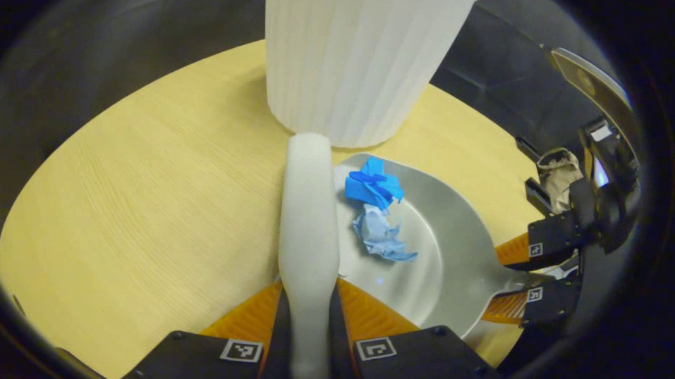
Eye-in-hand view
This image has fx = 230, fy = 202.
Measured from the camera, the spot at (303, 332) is 10.0cm away.
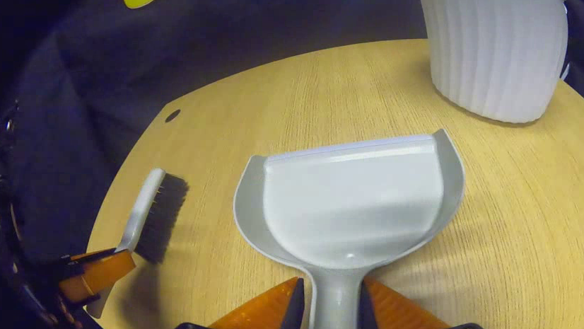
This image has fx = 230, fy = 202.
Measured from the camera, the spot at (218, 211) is 25.0cm away.
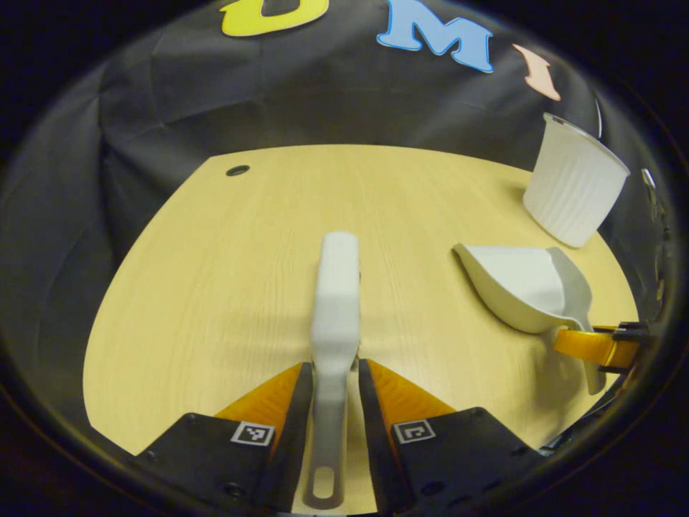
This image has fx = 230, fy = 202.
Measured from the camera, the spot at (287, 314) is 22.8cm away.
